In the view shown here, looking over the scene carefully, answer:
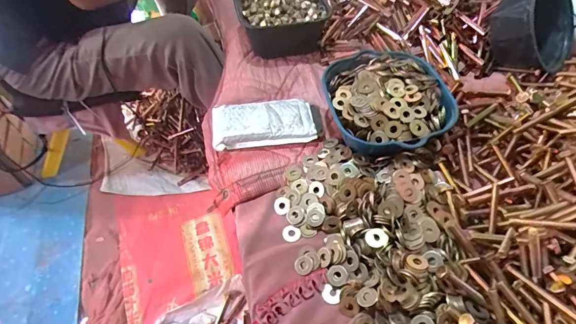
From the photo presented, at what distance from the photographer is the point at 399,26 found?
28.74 inches

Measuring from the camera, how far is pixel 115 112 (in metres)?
1.052

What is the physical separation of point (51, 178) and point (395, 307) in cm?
110.4

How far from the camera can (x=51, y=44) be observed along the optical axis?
0.779 m

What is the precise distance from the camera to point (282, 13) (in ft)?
2.260

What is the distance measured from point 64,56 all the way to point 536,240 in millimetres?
900

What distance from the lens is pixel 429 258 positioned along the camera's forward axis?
0.449 meters

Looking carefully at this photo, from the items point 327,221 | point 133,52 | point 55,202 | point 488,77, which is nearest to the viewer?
point 327,221

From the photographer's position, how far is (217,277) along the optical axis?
939 mm

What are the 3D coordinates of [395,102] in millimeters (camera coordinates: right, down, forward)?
(158, -88, 539)

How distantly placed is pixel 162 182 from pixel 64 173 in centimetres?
34.3

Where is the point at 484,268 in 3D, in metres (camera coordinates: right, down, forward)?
(0.239, 0.130, 0.445)

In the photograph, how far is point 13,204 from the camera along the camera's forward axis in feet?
3.439

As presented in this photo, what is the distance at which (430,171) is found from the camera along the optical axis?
1.785ft

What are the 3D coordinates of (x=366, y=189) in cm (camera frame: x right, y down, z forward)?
(10.9, 3.8, 50.8)

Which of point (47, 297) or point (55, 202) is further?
point (55, 202)

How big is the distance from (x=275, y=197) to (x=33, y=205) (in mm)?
873

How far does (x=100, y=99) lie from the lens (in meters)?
0.954

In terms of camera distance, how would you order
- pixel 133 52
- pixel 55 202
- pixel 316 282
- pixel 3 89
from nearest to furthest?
pixel 316 282, pixel 133 52, pixel 3 89, pixel 55 202

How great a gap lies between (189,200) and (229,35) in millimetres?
517

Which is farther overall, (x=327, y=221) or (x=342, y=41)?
(x=342, y=41)

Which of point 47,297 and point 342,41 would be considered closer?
point 342,41

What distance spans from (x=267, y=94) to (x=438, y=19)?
371mm
